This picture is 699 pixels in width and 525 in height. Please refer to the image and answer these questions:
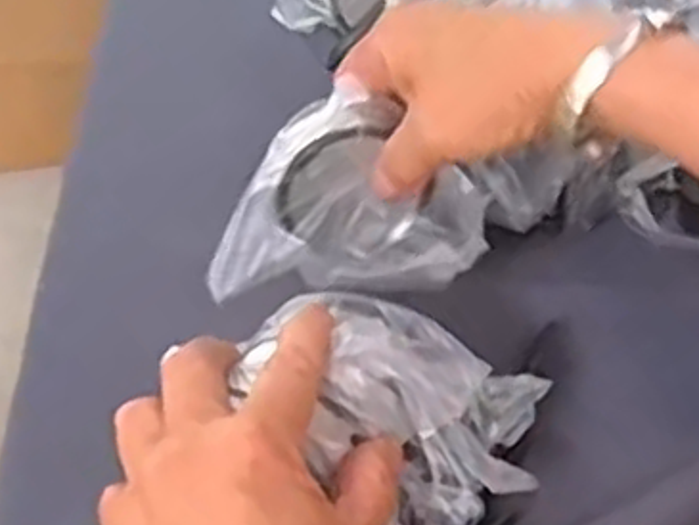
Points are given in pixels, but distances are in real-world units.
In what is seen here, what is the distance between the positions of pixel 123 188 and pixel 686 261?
29.0cm

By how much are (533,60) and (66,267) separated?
0.275 metres

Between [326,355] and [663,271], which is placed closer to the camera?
[326,355]

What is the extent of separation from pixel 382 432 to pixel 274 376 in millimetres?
54

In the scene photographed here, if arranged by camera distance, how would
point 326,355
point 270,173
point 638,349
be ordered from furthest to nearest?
1. point 638,349
2. point 270,173
3. point 326,355

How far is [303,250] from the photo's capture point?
0.490 m

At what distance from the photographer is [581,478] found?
47.4cm

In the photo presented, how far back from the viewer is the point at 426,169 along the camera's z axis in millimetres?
451

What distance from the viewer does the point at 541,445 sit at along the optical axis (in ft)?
1.559

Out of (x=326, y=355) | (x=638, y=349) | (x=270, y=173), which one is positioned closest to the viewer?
(x=326, y=355)

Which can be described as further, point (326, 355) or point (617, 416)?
point (617, 416)

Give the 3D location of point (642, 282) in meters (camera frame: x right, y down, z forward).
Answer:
(0.136, 0.009, 0.547)

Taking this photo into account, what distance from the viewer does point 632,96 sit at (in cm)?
38.8

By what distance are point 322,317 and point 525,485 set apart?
99mm

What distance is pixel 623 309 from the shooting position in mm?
538

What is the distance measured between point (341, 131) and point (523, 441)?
0.468 ft

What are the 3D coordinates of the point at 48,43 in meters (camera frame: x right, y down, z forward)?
(-0.331, -0.242, 1.283)

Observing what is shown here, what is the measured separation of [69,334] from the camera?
0.559m

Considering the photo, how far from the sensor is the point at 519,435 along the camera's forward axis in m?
0.467

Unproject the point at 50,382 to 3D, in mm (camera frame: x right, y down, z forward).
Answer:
(-137, 54, 541)

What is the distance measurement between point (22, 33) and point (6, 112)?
0.315 ft

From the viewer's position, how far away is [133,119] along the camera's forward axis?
2.178ft
